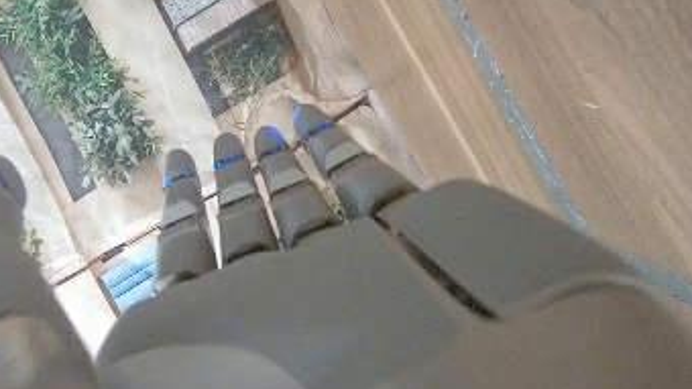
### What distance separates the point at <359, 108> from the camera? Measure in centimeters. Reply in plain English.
From where the picture was taken, the point at <359, 108> is about 55.4 cm away.

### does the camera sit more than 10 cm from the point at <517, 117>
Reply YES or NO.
YES

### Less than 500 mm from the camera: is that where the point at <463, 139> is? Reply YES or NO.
YES

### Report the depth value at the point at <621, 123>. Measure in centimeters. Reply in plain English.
The range from the camera to the point at <621, 123> is 22.8 cm.

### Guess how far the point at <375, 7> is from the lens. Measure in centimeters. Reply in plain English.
From where the picture was taken, the point at <375, 7> is about 38.7 cm away.

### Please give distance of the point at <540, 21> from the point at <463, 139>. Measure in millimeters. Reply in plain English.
The straight-line distance between the point at <540, 21> and the point at <463, 139> is 174 mm.

